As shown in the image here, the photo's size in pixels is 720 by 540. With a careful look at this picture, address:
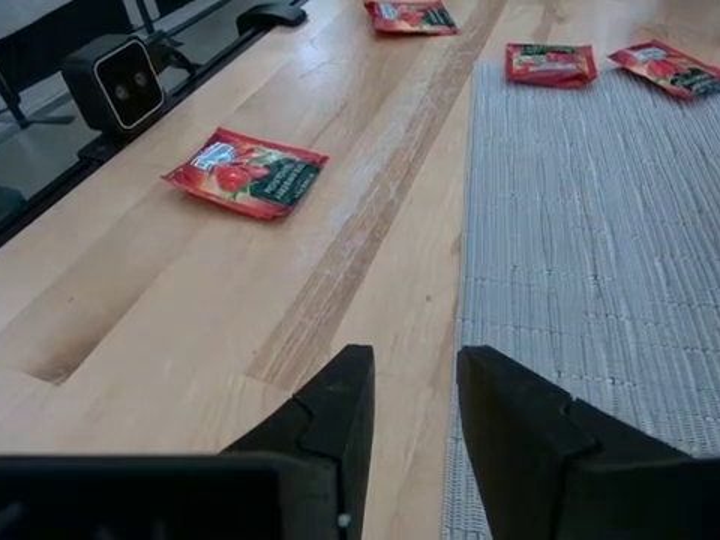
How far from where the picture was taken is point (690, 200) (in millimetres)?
265

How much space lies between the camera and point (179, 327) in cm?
22.0

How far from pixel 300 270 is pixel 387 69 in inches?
8.35

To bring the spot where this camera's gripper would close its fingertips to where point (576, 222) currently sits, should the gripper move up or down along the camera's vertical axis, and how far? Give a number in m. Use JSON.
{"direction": "up", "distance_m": 0.044}

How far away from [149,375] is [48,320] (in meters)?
0.06

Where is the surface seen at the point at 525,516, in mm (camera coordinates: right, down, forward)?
(24, 36, 70)

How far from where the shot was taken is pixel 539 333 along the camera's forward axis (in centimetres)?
21.0

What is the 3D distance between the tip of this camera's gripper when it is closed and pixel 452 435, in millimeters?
87

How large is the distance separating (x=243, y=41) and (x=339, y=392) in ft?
1.36

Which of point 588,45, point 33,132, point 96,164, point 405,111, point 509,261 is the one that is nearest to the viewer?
point 509,261

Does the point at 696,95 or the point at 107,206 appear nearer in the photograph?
the point at 107,206

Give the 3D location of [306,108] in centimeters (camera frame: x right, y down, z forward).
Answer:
(-3.7, -11.2, 34.1)

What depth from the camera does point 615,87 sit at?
1.141ft

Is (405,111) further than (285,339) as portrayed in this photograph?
Yes

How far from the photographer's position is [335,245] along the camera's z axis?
0.25 metres

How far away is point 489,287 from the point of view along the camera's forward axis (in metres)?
0.23

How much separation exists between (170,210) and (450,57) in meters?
0.25

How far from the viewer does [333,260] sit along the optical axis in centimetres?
24.4

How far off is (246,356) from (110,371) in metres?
0.06

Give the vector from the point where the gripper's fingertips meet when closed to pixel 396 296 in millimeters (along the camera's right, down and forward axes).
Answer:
(5, -7, 118)

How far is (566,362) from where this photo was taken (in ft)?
0.66

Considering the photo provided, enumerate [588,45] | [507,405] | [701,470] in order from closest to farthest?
[701,470]
[507,405]
[588,45]

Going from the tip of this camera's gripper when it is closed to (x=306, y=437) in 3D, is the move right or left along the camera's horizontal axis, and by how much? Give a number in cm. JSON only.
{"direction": "left", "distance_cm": 1.9}

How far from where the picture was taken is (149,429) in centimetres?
18.8

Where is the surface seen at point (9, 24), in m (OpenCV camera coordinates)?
(-1.290, -0.904, 1.808)

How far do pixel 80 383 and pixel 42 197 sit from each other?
0.447ft

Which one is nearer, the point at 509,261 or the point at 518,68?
the point at 509,261
